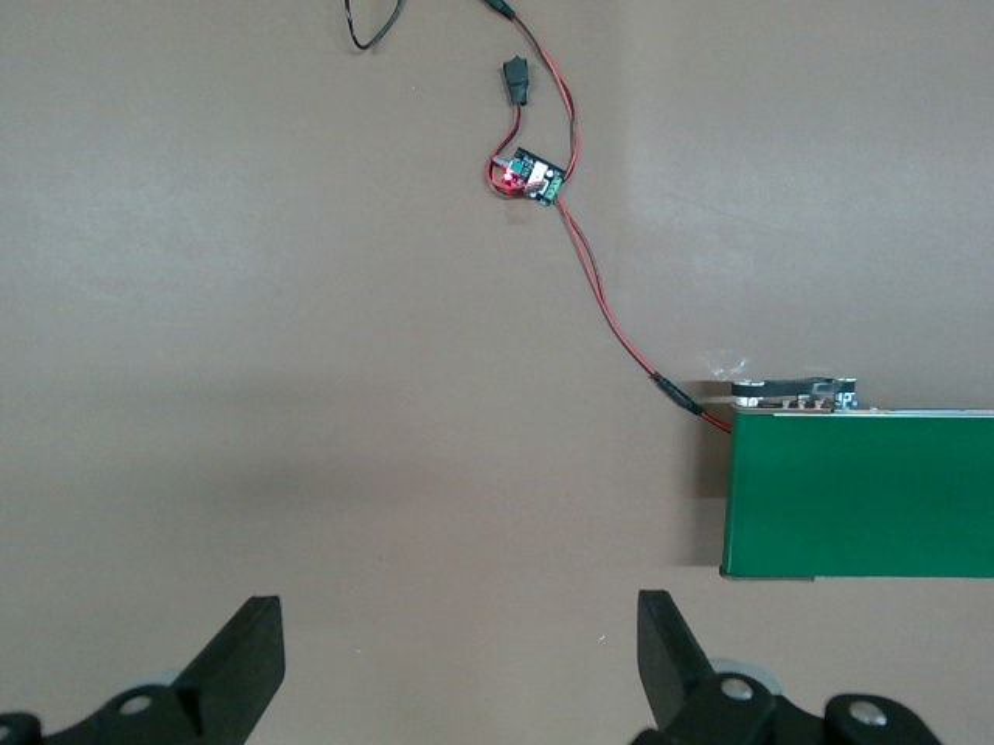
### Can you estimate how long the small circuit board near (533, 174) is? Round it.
about 5 cm

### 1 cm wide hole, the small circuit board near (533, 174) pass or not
no

